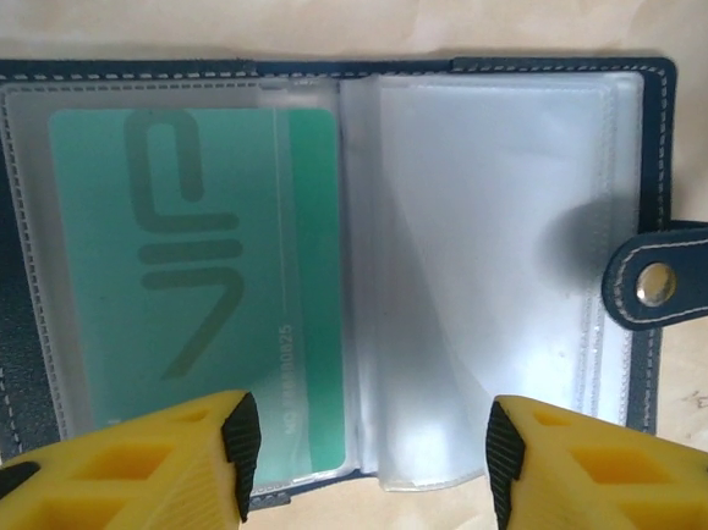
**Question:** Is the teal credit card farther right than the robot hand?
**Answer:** No.

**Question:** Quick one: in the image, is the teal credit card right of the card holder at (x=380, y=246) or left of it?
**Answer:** Left.

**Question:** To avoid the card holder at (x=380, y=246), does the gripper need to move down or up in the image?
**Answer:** Down.

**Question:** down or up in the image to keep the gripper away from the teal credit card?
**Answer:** Down.

